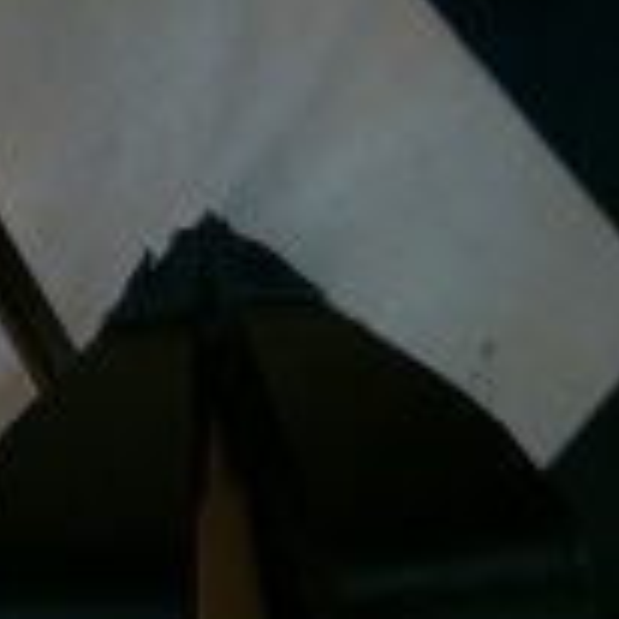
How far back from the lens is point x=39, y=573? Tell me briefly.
7.3 cm from the camera.
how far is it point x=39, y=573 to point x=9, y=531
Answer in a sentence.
My estimate is 0.5 cm.
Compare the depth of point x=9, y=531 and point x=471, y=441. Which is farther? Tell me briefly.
Probably point x=471, y=441.
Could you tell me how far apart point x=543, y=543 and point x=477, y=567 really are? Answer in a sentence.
They're about 0.7 cm apart.
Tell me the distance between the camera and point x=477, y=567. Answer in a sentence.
Point x=477, y=567 sits about 8.1 cm away.
